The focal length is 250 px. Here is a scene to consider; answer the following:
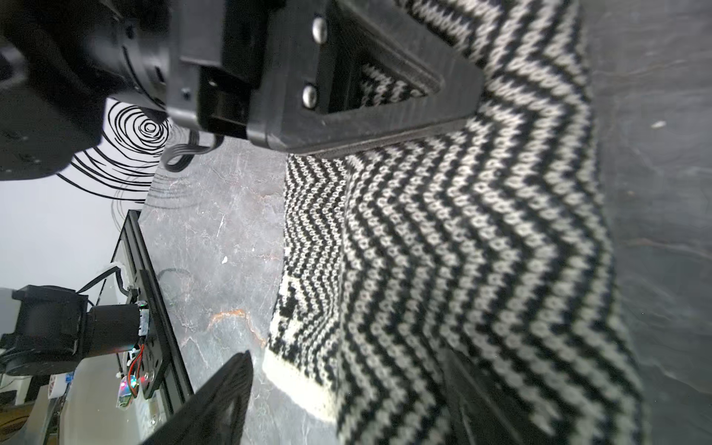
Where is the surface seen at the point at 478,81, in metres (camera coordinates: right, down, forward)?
(0.048, -0.049, 0.093)

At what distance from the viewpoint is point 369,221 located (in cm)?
11.5

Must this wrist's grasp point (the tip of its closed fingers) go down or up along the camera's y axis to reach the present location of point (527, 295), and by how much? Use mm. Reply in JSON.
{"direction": "up", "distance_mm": 26}

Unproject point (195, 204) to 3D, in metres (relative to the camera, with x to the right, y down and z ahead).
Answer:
(-0.231, -0.024, 0.373)

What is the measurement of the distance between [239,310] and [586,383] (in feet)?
0.87

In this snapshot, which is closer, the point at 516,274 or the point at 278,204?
the point at 516,274

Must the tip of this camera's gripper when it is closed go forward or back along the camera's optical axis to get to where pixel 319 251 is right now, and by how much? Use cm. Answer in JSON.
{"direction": "forward", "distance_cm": 6.6}

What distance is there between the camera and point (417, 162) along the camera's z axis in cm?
11.3

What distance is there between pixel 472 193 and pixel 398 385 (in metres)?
0.07

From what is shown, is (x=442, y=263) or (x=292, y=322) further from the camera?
(x=292, y=322)

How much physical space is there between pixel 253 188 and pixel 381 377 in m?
0.24

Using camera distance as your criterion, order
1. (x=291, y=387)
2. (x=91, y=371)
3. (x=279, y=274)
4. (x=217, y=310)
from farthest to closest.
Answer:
(x=91, y=371) → (x=217, y=310) → (x=279, y=274) → (x=291, y=387)

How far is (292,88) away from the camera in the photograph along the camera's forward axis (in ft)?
0.31

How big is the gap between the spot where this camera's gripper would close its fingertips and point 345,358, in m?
0.008

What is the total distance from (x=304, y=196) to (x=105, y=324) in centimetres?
36.5

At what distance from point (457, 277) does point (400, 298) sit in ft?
0.08

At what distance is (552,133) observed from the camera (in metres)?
0.09

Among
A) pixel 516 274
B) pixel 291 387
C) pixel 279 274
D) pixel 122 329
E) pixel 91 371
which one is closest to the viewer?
pixel 516 274

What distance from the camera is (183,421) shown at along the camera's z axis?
0.06 m

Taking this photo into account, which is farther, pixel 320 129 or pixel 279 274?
pixel 279 274

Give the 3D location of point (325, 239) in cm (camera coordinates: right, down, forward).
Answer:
(-1.6, 1.0, 16.2)

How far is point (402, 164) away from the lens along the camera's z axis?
115 millimetres

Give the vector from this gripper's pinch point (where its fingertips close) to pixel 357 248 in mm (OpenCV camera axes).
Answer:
(3, -39, 20)

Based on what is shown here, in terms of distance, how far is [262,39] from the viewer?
0.09 meters

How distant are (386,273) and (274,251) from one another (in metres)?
0.16

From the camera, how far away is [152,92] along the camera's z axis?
0.13m

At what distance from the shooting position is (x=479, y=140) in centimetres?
10.2
